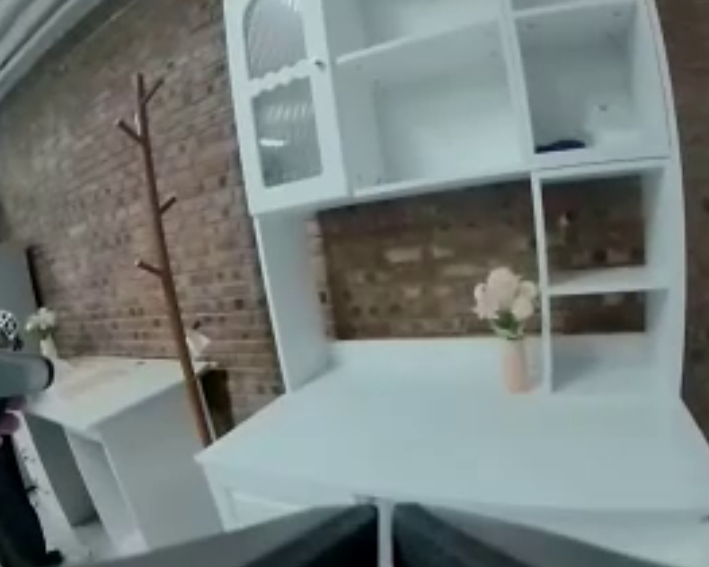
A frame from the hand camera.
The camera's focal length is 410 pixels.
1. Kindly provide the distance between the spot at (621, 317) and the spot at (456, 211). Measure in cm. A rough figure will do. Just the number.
55
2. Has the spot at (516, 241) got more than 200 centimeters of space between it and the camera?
No
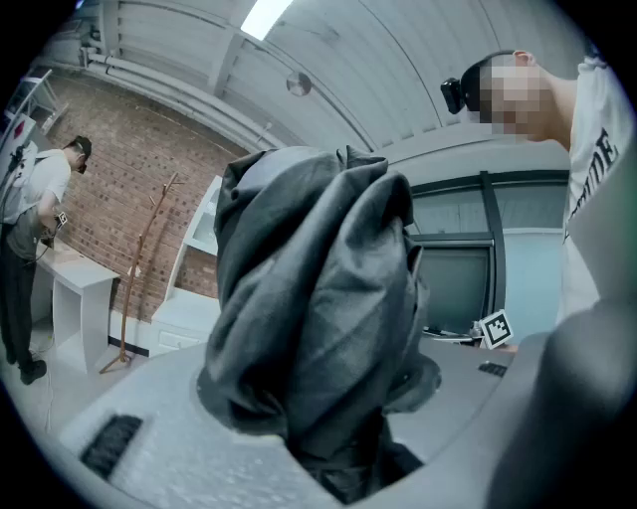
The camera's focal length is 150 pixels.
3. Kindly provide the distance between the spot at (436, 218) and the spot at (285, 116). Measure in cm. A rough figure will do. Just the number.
228
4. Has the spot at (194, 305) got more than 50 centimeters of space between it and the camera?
Yes
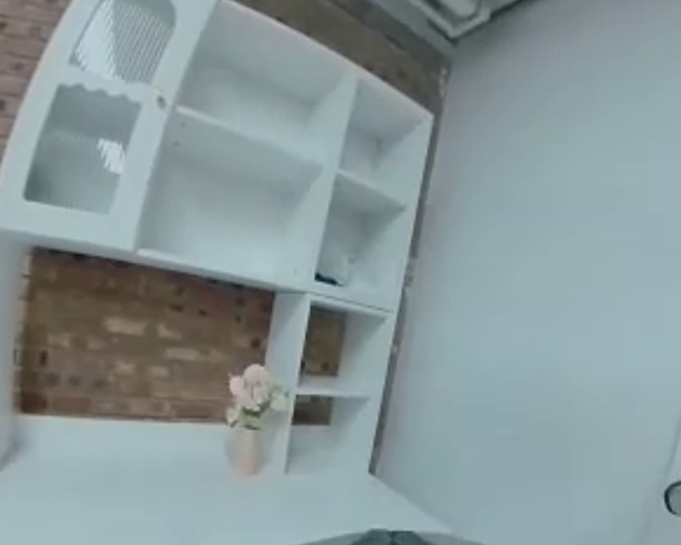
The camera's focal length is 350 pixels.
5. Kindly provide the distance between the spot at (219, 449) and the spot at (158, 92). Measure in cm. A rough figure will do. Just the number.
92
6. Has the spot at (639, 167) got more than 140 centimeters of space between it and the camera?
No
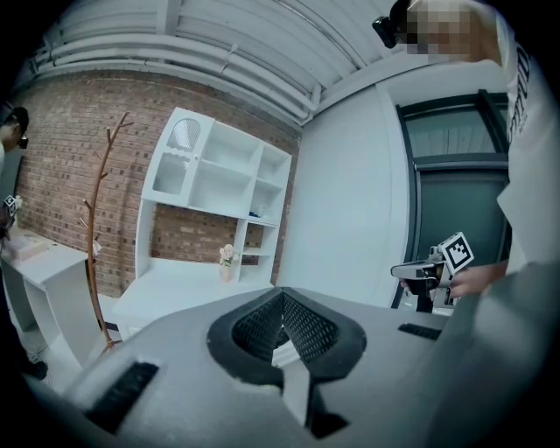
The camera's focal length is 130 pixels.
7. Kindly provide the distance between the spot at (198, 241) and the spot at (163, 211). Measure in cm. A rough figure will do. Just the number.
39
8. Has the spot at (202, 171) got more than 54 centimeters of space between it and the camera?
Yes
